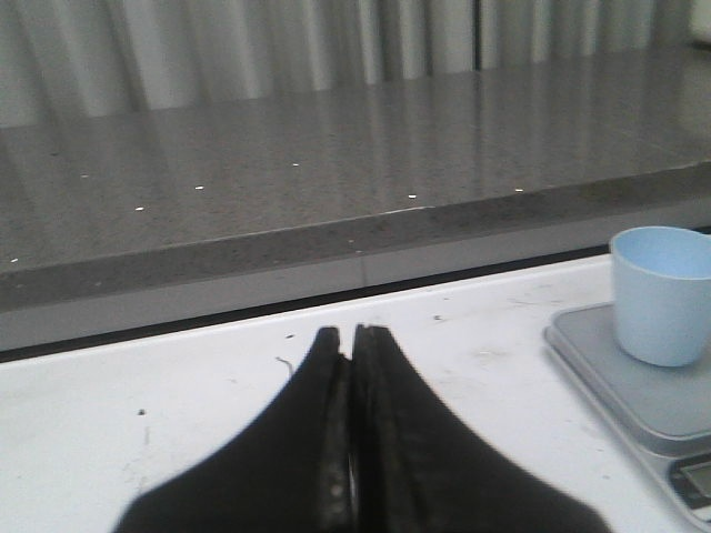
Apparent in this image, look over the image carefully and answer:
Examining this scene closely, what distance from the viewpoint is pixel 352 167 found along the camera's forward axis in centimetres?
67.9

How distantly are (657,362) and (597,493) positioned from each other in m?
0.106

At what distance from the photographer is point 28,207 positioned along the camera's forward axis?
64.9 centimetres

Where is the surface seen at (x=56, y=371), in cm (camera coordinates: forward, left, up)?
(51.5, 28.2, -12.2)

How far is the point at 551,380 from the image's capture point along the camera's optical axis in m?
0.447

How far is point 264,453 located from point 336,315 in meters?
0.491

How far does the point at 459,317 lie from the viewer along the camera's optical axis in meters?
0.538

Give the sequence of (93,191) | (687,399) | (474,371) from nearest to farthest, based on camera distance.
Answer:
1. (687,399)
2. (474,371)
3. (93,191)

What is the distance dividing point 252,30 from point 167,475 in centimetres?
86.5

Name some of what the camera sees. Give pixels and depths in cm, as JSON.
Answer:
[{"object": "cup", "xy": [664, 294], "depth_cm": 36.1}]

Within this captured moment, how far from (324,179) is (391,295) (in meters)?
0.166

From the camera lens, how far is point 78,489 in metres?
0.391

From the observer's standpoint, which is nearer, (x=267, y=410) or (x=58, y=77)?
(x=267, y=410)

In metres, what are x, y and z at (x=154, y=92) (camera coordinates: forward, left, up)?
(1.052, 0.386, 0.286)

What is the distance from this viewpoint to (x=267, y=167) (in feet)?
2.327

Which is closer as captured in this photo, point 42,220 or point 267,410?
point 267,410

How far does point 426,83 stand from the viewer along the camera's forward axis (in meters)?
1.087

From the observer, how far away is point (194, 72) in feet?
3.519
